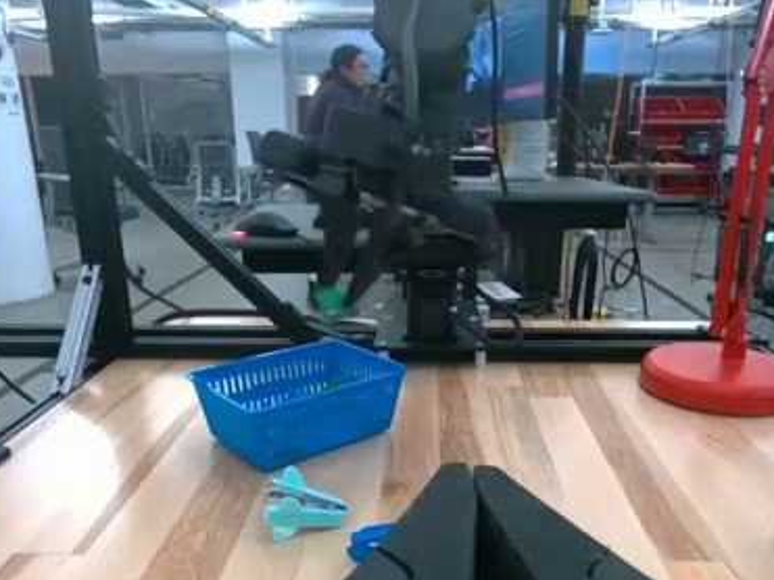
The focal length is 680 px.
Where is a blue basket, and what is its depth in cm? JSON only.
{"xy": [297, 401], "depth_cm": 49.9}
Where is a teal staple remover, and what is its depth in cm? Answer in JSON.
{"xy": [303, 508], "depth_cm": 43.1}
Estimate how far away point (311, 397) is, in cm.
50.6
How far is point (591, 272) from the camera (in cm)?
151.3
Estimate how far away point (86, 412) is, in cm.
62.1
